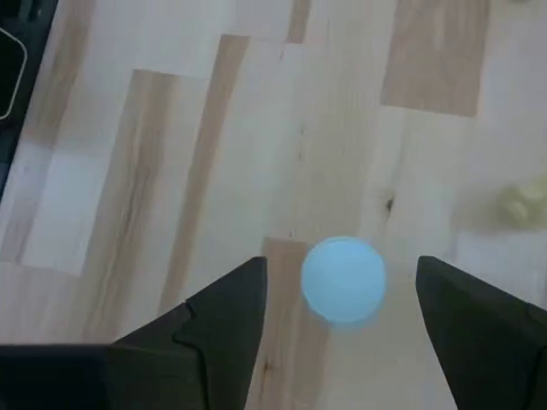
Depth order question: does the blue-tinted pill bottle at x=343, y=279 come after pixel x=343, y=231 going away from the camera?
No.
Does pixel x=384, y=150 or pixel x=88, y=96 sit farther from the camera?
Pixel x=88, y=96.
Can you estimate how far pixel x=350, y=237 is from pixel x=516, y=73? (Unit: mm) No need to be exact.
116 millimetres.
